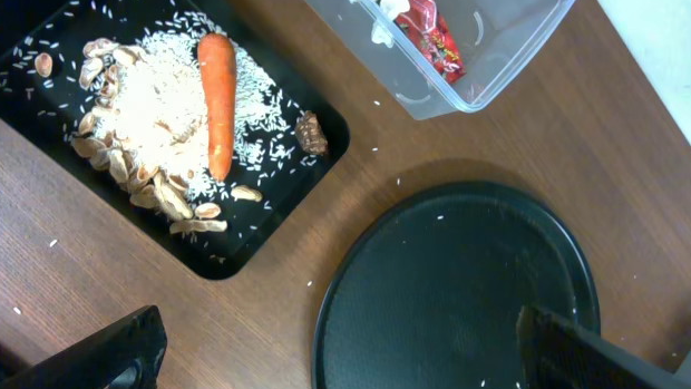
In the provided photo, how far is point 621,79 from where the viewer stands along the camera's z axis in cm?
49.7

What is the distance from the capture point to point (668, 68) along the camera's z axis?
482mm

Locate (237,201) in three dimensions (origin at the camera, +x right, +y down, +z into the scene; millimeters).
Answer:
(-101, 6, 341)

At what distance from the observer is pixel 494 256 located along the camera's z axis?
0.42 meters

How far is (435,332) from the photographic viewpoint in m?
0.40

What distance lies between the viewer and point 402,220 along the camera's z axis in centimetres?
38.7

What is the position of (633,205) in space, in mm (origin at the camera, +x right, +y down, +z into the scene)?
(401, 16, 500)

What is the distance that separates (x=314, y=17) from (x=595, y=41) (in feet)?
1.27

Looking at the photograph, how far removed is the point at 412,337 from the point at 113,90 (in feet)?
1.23

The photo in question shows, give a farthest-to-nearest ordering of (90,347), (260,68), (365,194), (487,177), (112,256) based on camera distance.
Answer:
(487,177) > (365,194) > (260,68) > (112,256) > (90,347)

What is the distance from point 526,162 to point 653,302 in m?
0.29

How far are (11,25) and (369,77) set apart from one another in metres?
0.31

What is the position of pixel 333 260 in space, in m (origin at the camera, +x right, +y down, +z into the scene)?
(-0.012, 0.067, 0.372)

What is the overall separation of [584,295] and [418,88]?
341mm

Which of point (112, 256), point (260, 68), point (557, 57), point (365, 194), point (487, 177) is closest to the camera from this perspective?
point (112, 256)

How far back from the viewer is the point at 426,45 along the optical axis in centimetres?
39.3

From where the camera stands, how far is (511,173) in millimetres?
439

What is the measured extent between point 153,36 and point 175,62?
0.099ft

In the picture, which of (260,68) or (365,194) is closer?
(260,68)

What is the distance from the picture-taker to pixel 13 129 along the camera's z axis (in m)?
0.29

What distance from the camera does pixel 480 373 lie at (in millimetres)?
417

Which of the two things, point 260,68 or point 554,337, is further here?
point 260,68

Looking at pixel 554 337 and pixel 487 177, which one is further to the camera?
pixel 487 177
